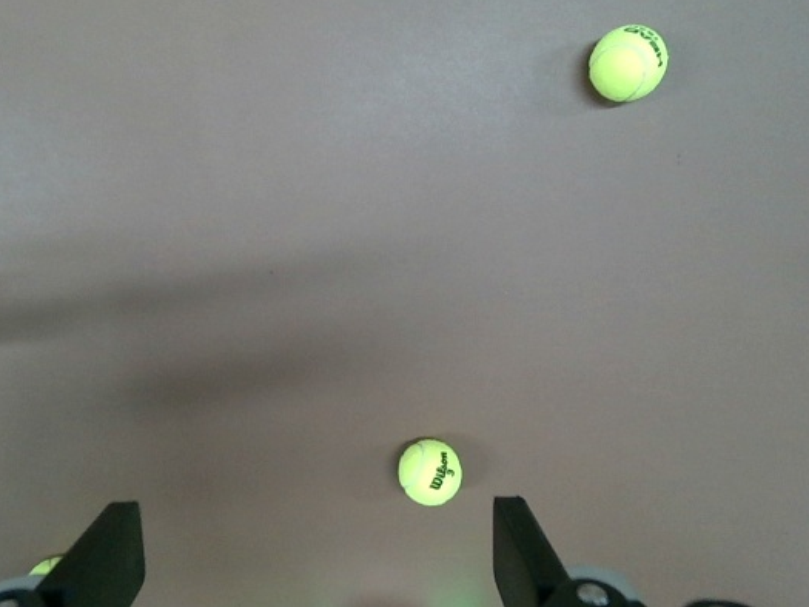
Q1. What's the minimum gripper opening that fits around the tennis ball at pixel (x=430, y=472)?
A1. Roughly 6.7 cm

